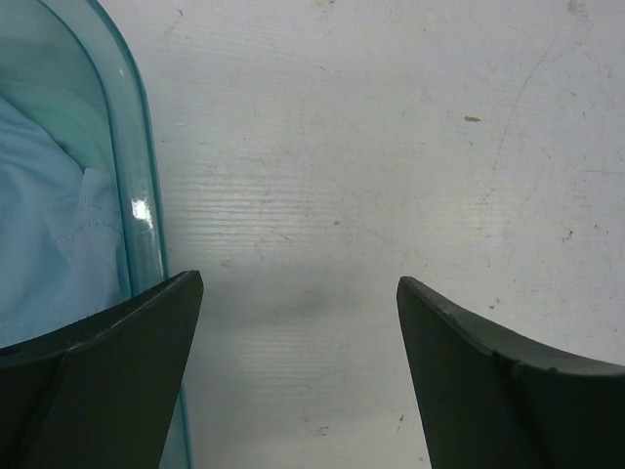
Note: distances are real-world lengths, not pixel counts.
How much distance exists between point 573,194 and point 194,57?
0.282 meters

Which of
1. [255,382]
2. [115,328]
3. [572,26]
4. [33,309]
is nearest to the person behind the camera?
[115,328]

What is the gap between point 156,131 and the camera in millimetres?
223

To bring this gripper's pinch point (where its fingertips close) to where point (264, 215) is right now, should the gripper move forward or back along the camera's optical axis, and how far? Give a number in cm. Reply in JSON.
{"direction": "forward", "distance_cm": 8.5}

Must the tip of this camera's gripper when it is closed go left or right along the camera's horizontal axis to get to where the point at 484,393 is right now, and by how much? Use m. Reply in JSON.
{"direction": "right", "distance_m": 0.039}

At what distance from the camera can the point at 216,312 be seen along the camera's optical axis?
0.227 m

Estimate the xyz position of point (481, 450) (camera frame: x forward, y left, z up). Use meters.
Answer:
(0.078, -0.035, -0.043)

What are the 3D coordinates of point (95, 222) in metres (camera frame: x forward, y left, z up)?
(0.188, 0.106, 0.008)

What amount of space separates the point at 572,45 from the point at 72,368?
36.7cm

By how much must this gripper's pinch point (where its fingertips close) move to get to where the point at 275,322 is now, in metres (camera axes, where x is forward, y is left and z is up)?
(0.084, 0.016, -0.034)

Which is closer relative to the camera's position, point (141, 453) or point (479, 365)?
point (479, 365)

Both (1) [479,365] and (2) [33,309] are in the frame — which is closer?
(1) [479,365]

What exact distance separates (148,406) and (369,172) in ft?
0.621

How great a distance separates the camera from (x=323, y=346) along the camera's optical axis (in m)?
0.239

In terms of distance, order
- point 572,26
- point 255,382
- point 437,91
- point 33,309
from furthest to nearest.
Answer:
1. point 572,26
2. point 437,91
3. point 255,382
4. point 33,309

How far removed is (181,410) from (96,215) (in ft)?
0.356

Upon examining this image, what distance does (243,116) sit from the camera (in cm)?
23.4

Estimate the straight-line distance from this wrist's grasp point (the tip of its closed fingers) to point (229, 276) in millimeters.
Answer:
91

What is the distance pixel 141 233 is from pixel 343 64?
0.539ft

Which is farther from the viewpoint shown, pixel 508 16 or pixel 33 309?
pixel 508 16

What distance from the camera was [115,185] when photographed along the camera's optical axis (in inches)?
7.88

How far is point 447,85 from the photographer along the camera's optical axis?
0.866 ft

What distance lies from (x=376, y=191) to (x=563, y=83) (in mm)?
174

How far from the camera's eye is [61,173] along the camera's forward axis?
0.643 ft

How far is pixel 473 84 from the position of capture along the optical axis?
0.880 ft

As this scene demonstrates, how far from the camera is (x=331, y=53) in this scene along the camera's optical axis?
247mm

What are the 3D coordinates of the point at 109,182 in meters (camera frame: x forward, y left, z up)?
(0.200, 0.105, 0.030)
